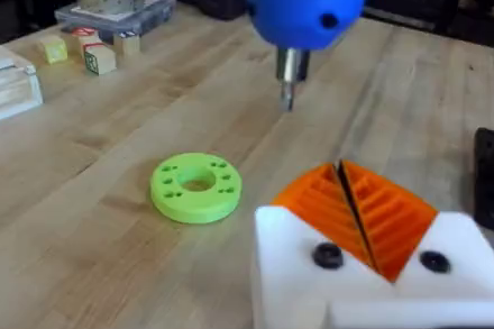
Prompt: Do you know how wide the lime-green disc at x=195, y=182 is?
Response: Approx. 85 mm.

